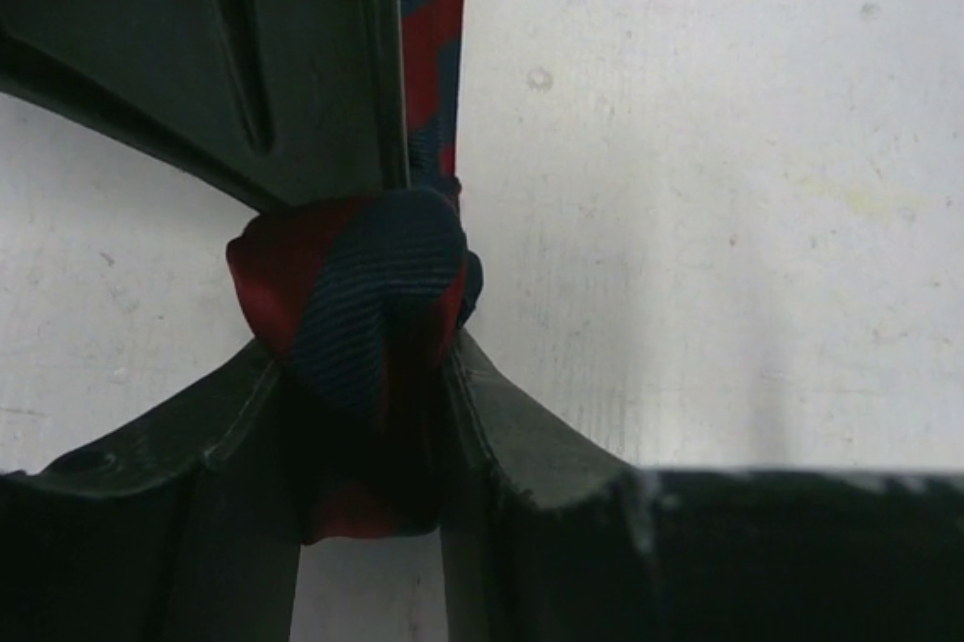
How far left/right must the TCP travel to sit in line with the fabric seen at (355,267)? Give it in cm. Count right as positive. Answer: -0.1
How far does the fabric lie from the point of view of this shot? Give it in cm. Answer: 10.8
